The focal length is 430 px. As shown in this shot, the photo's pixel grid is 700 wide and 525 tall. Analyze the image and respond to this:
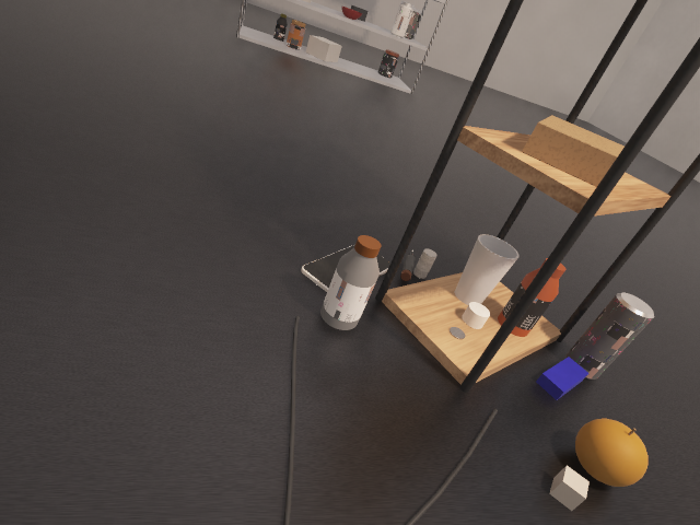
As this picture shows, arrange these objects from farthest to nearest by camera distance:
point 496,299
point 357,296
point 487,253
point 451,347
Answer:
point 496,299, point 487,253, point 451,347, point 357,296

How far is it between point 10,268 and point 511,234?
3.143ft

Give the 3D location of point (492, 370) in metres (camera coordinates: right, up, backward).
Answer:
(0.191, -0.144, -0.574)

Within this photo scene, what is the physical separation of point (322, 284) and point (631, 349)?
0.577 metres

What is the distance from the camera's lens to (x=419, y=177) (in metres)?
1.173

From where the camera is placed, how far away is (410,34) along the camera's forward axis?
7.280 ft

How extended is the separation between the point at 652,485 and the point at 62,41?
1562mm

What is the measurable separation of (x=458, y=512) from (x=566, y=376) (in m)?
0.294

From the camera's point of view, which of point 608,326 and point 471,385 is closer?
point 471,385

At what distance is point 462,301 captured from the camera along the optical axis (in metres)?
0.683

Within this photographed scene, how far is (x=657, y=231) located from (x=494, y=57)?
1.436 m

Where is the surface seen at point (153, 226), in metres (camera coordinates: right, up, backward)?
(-0.281, 0.051, -0.614)

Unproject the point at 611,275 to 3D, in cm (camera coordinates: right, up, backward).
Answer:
(38.8, -1.9, -63.6)

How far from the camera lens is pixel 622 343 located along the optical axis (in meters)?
0.605

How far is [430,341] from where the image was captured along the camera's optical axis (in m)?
0.579

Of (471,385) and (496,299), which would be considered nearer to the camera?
(471,385)

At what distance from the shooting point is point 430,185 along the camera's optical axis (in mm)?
541

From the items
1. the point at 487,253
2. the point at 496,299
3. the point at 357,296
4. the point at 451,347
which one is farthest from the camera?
the point at 496,299

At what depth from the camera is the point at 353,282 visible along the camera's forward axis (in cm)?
52.1

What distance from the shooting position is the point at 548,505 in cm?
44.2

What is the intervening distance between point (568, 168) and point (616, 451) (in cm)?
30.8

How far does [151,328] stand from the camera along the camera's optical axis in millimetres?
465
